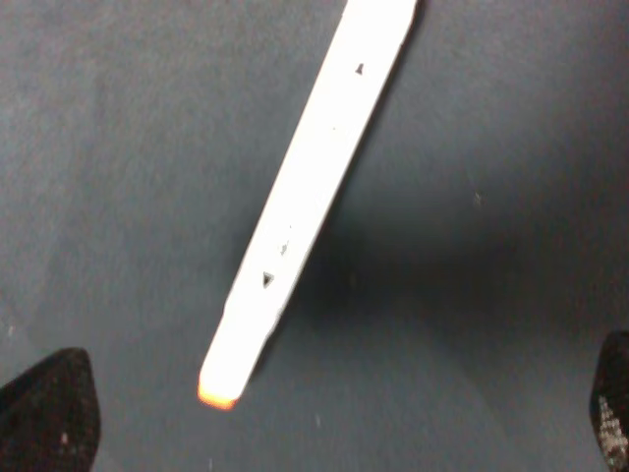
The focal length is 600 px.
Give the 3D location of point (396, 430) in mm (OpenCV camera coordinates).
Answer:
(29, 69, 209)

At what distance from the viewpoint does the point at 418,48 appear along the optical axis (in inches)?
6.52

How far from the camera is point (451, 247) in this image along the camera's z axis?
7.25 inches

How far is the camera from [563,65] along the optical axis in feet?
0.54

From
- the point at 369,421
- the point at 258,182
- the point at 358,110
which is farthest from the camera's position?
the point at 369,421

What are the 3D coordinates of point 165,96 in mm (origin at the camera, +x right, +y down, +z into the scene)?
(-43, -39, 173)

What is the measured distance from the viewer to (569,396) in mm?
201

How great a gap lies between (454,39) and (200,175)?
3.24 inches

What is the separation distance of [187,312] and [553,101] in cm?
12.8

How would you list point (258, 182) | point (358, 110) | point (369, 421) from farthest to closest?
point (369, 421)
point (258, 182)
point (358, 110)

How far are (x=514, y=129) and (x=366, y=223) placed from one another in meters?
0.05

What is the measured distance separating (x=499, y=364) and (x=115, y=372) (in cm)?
12.9

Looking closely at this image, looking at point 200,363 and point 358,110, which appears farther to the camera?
point 200,363

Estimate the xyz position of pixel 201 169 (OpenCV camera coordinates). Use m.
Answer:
(-0.033, -0.019, 0.180)

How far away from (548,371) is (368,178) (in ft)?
0.29

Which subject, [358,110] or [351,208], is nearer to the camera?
[358,110]

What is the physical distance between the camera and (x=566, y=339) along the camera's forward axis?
19.4 centimetres

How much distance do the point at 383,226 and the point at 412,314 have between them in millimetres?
31

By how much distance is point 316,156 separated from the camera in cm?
16.3

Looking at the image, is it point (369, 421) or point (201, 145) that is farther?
point (369, 421)

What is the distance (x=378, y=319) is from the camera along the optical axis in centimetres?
19.4

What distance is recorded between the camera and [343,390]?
0.20 m

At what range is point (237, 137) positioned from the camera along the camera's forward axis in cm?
17.6
